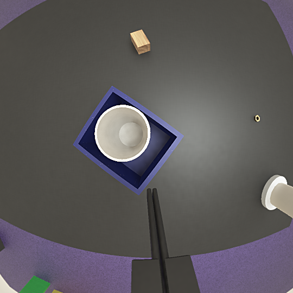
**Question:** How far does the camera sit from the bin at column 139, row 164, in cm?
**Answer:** The depth is 27.2cm.

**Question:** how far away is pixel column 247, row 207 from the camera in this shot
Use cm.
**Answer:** Maybe 27.4cm.

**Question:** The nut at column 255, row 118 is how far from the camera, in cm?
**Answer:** The camera is 25.5cm from the nut at column 255, row 118.

